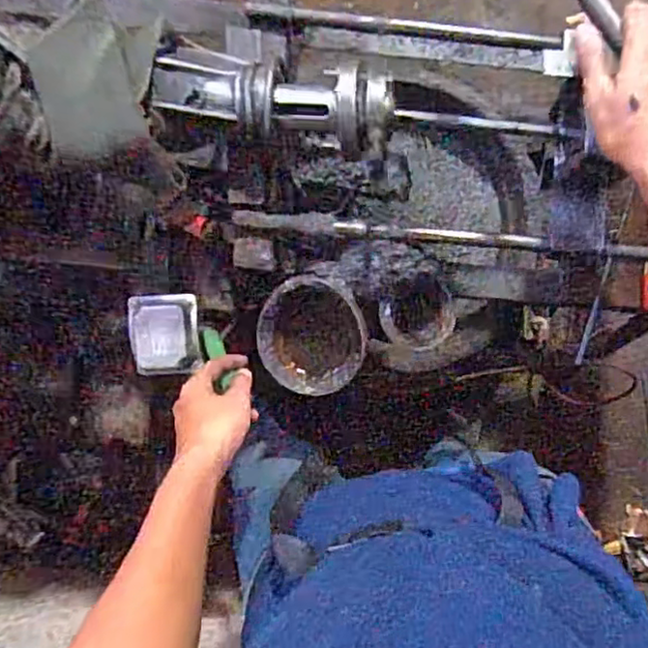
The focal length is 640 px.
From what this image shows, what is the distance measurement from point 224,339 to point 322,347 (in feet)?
0.37

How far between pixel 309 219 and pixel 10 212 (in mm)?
406

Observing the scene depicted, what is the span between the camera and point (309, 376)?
0.72 m

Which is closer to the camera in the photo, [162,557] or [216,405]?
[162,557]

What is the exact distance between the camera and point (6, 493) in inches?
53.08

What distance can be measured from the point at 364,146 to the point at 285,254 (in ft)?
0.47

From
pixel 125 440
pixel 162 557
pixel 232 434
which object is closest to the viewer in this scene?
pixel 162 557

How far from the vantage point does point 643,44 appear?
1.389ft

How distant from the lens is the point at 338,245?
672 millimetres

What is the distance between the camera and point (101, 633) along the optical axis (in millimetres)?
417

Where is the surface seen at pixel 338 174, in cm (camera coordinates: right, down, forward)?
(2.1, -14.0, 64.0)

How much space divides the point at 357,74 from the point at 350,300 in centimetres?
21.6

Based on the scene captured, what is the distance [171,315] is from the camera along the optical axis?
29.09 inches

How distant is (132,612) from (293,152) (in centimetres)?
41.8

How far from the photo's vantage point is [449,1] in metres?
1.33

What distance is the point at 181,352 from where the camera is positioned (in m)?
0.74

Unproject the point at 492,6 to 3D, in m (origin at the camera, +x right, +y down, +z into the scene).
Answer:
(0.366, -0.659, 1.359)

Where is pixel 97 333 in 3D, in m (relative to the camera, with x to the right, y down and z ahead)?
(-0.389, 0.026, 1.256)

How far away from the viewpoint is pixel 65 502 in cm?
132.9

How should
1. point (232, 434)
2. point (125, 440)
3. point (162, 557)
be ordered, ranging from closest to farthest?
point (162, 557) → point (232, 434) → point (125, 440)
